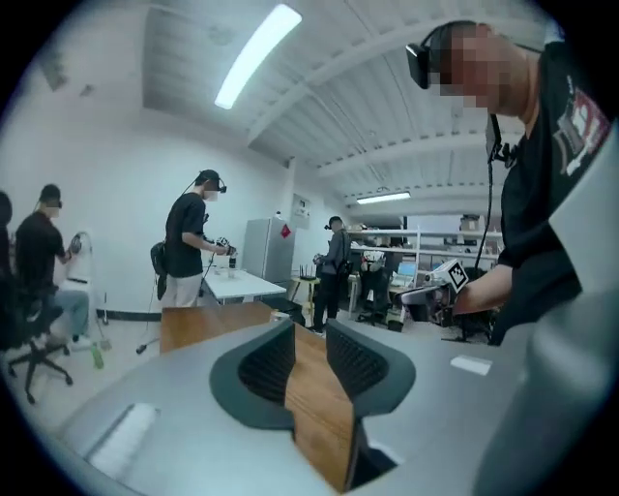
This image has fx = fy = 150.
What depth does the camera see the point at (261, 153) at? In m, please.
2.247 m
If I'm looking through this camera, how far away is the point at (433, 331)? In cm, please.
184.4 cm
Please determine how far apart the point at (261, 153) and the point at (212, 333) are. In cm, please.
269.8 cm
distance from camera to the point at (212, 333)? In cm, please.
47.7 cm
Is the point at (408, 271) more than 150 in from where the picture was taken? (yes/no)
No
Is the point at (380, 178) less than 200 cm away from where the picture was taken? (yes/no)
No
